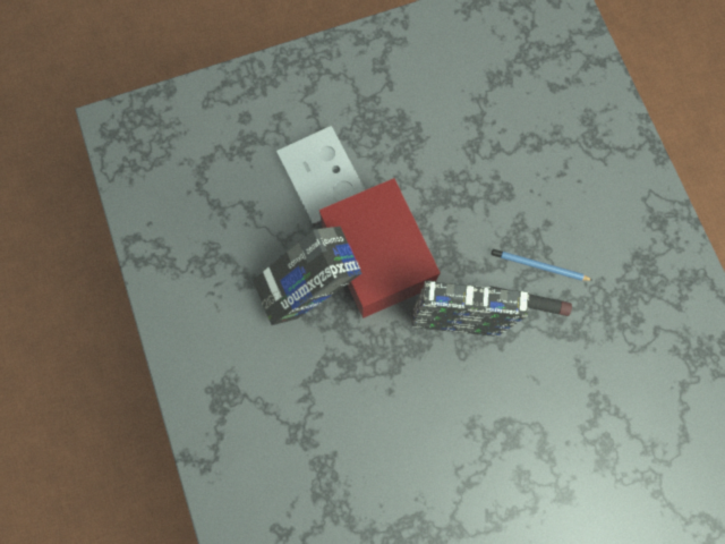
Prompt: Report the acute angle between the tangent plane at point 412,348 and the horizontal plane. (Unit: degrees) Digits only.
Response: 0

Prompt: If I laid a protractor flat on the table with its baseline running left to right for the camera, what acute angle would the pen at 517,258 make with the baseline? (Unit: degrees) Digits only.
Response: 16

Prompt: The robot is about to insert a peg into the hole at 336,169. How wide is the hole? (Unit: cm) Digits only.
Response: 1

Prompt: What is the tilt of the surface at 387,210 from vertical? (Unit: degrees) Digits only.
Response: 90

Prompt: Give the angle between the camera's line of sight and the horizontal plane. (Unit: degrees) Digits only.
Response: 77

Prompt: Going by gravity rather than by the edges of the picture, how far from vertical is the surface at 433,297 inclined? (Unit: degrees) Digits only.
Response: 90

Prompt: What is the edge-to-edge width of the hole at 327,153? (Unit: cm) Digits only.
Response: 2

